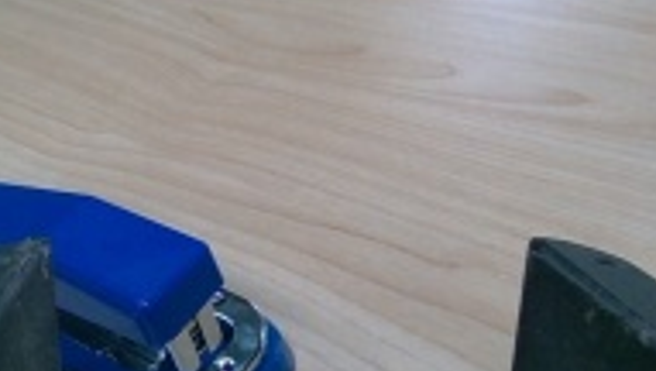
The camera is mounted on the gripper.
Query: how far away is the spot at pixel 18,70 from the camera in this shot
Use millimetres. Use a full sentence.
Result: Measured from the camera, the spot at pixel 18,70 is 350 millimetres away.
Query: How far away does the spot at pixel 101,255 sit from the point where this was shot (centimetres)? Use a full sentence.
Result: The depth of the spot at pixel 101,255 is 16.7 centimetres.
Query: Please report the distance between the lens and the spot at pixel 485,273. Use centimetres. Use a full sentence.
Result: The range from the camera to the spot at pixel 485,273 is 22.4 centimetres.
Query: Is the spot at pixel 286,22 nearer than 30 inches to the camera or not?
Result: Yes
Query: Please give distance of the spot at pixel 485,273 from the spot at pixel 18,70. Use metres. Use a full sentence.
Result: The spot at pixel 18,70 lies at a distance from the spot at pixel 485,273 of about 0.246 metres.
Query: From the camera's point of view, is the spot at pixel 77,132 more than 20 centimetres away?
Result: Yes
